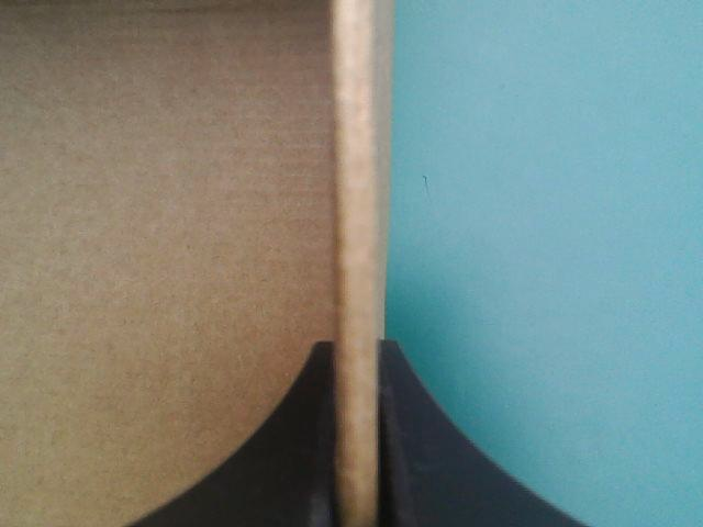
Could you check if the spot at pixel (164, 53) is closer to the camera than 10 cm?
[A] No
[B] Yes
[A]
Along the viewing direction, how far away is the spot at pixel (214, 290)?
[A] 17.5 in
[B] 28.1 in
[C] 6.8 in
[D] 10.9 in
[C]
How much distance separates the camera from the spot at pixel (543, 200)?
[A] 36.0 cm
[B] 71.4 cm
[A]
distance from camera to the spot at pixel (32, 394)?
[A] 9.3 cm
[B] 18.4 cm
[B]
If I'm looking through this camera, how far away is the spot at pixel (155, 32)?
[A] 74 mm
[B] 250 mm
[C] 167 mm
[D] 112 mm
[C]
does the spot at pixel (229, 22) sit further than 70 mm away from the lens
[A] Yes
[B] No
[A]
